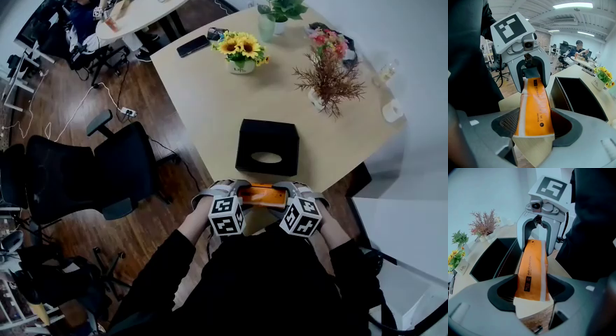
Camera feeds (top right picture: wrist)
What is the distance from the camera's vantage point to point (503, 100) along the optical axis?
22.3 cm

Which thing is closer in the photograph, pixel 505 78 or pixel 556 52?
pixel 505 78

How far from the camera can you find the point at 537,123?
0.071 m

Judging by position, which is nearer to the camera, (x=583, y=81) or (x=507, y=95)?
(x=583, y=81)

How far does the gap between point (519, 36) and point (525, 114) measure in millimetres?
155

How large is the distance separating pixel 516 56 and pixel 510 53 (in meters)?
0.017

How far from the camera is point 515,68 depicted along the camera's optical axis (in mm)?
129

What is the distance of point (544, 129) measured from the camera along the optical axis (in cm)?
6.1

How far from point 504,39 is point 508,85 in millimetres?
1430

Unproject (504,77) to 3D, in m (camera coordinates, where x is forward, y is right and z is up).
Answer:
(1.634, -0.946, 0.209)

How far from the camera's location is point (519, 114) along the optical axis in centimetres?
8.5

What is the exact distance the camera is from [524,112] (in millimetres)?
87

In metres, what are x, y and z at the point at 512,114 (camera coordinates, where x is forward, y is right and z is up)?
(0.065, -0.028, -0.042)

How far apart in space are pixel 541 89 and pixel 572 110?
9.8 cm

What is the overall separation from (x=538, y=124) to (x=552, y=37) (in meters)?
6.221

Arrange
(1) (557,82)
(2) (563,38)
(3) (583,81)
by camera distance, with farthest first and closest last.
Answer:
1. (2) (563,38)
2. (3) (583,81)
3. (1) (557,82)

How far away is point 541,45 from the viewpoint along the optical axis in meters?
4.133

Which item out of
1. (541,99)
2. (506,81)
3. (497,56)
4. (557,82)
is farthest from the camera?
(506,81)

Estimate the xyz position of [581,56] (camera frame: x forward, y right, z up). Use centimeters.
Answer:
(105.4, 151.9, 85.0)

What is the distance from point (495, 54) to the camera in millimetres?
1008

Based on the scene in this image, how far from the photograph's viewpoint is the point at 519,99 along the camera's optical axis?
231 millimetres

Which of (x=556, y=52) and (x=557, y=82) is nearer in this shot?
(x=557, y=82)

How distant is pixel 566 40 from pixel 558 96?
5673 mm
